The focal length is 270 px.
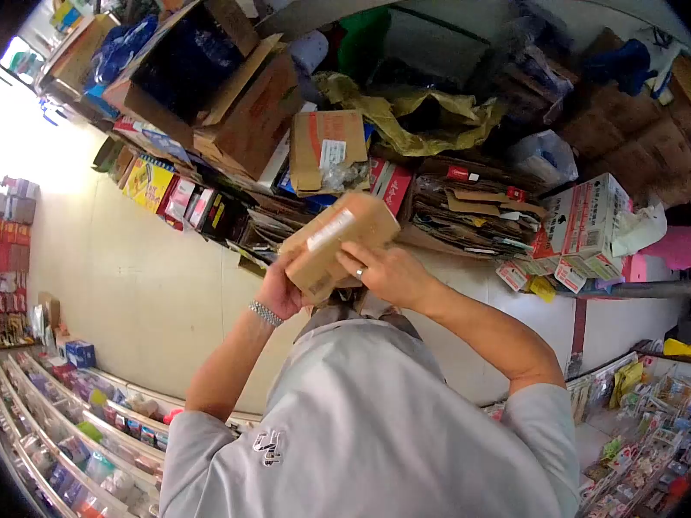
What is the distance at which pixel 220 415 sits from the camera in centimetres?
35.3

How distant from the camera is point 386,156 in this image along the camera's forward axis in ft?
3.411

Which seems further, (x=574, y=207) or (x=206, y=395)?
(x=574, y=207)

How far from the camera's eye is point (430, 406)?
261mm

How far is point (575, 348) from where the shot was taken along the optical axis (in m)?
1.331

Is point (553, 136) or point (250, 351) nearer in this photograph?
point (250, 351)

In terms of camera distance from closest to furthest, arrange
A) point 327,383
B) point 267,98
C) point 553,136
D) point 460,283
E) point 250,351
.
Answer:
point 327,383 → point 250,351 → point 267,98 → point 553,136 → point 460,283

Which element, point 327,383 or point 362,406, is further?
point 327,383

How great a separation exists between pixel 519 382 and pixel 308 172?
27.75 inches

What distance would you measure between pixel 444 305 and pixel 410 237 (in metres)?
0.710

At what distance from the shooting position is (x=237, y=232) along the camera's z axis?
1225 millimetres

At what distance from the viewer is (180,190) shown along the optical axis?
1.130 meters

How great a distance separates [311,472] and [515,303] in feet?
5.488

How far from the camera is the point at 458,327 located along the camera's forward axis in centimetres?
35.5

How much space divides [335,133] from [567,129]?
1.112m

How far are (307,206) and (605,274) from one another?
1.104 m

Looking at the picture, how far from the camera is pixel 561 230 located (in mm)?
845

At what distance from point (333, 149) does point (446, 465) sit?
0.770 m

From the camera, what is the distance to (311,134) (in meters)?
0.730

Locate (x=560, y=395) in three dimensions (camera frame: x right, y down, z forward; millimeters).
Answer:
(270, 174, 219)

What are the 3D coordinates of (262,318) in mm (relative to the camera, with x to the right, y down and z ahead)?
(-142, 101, 432)

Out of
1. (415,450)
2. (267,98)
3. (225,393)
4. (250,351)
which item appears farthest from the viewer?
(267,98)

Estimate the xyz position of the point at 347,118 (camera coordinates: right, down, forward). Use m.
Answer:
(0.004, -0.444, 0.752)
